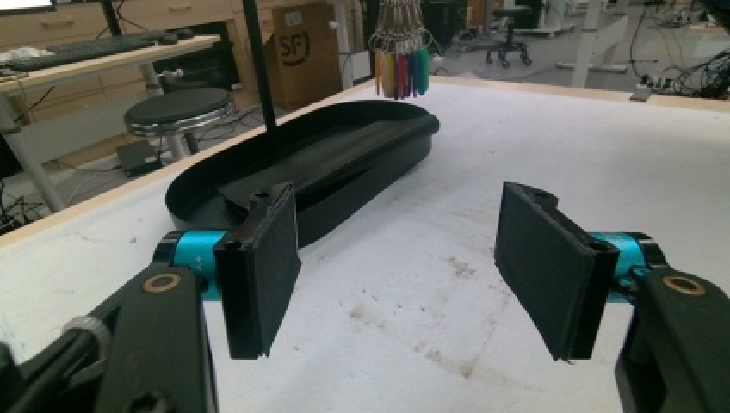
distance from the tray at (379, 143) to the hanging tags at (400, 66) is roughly 3.7 inches
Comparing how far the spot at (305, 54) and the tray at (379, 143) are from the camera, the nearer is the tray at (379, 143).
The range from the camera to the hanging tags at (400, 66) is 14.3 inches.
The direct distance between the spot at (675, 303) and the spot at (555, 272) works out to 0.9 inches.
